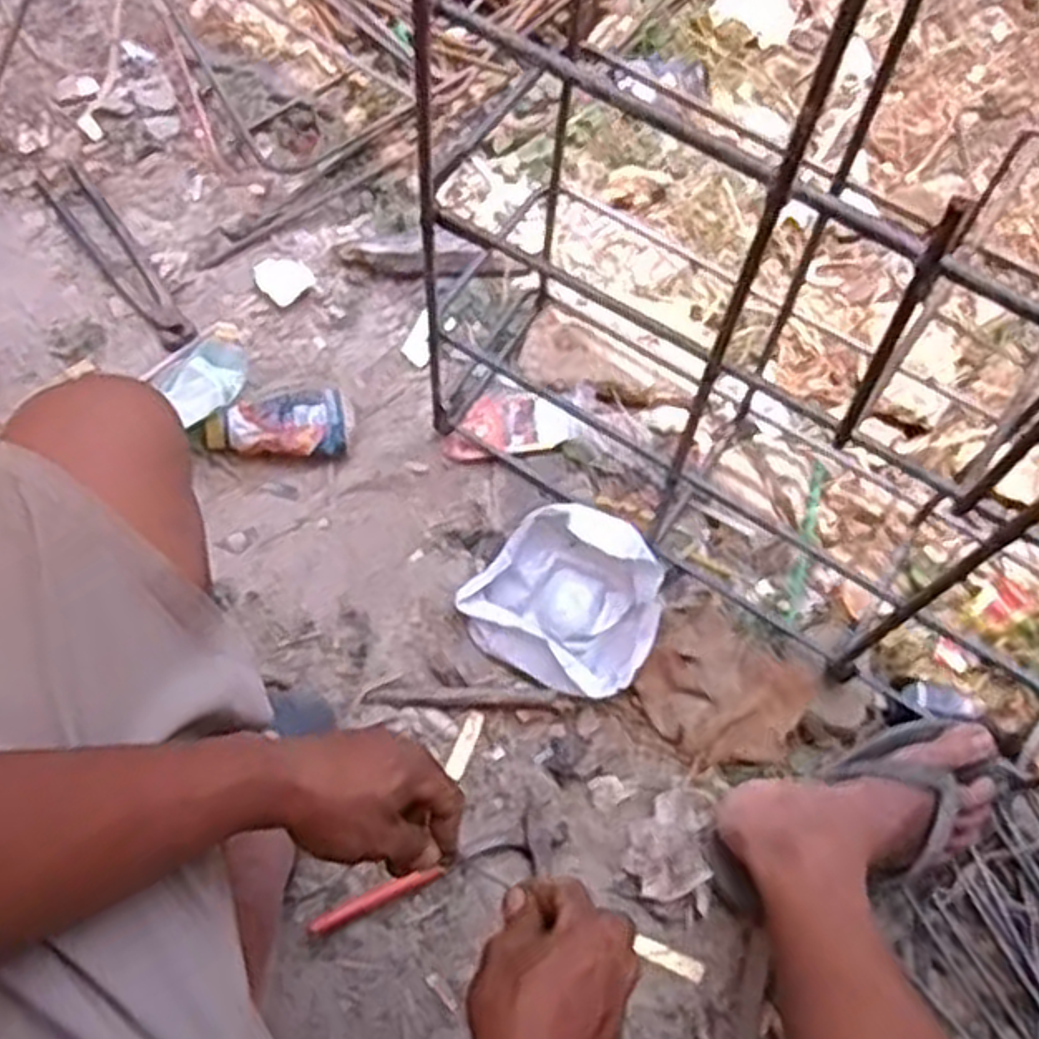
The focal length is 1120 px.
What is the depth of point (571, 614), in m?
0.976
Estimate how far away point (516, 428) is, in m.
1.083
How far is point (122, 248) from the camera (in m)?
1.137
